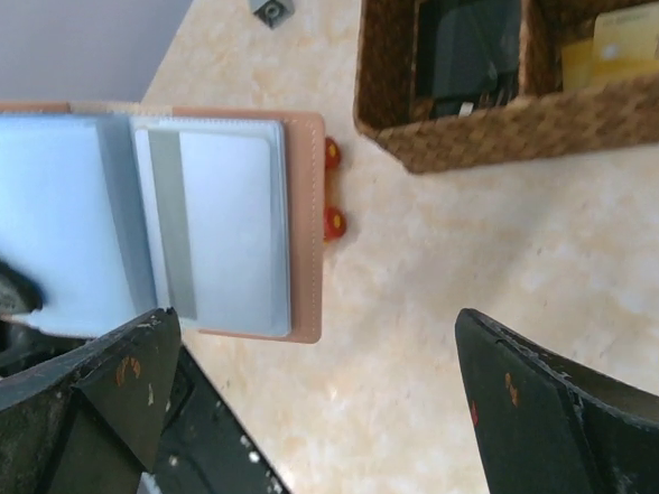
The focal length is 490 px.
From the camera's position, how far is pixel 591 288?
0.293 m

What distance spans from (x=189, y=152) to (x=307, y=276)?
6.8 cm

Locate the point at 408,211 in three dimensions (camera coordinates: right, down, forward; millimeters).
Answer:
(61, -28, 377)

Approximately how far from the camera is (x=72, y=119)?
17.5cm

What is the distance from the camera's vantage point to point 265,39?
51.9 centimetres

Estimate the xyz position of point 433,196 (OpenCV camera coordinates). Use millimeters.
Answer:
(78, -38, 367)

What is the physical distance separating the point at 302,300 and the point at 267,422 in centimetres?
24.8

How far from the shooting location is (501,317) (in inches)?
12.61

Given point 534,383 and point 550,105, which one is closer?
point 534,383

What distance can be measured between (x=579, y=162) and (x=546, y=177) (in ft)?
0.071

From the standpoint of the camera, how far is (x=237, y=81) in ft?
1.751

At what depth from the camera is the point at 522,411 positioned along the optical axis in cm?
10.1

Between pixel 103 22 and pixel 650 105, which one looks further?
pixel 103 22

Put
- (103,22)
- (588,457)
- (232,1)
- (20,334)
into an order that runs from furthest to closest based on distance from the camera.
(103,22) > (232,1) > (20,334) > (588,457)

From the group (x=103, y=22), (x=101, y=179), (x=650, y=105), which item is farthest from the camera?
(x=103, y=22)

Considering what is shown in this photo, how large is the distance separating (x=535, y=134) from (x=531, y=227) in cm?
6.5

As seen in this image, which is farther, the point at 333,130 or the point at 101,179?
the point at 333,130

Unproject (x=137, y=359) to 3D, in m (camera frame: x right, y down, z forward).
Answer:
(-0.047, 0.028, 0.118)

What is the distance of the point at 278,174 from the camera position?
181 millimetres

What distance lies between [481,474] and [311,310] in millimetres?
186

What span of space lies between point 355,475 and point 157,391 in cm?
26.9

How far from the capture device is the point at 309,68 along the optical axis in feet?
1.543

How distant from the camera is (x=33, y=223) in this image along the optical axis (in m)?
0.191
